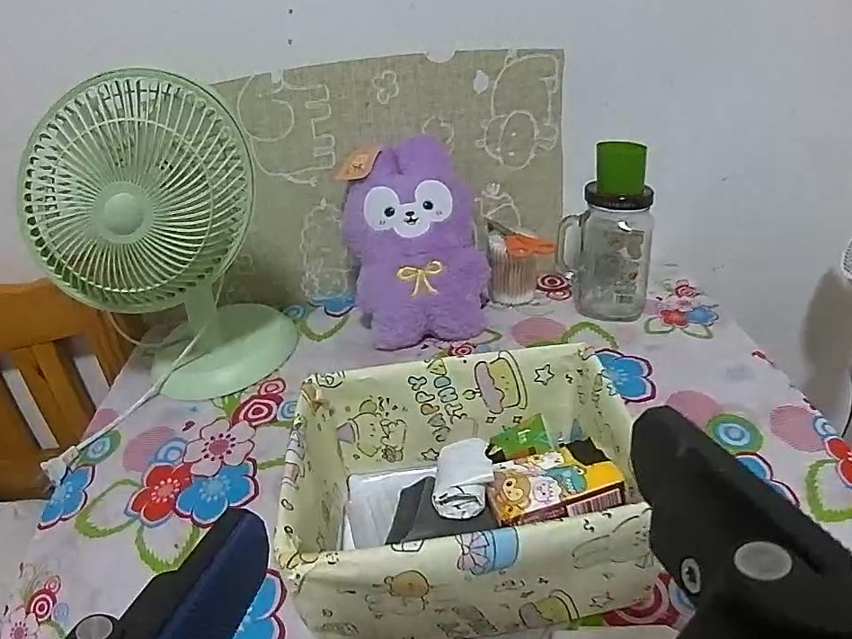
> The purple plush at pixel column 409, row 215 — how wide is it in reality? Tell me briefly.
About 12.5 cm.
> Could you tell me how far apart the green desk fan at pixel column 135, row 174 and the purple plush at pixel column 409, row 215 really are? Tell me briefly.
They're about 27.5 cm apart.
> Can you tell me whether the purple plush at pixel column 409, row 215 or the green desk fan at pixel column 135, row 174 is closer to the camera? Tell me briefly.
the green desk fan
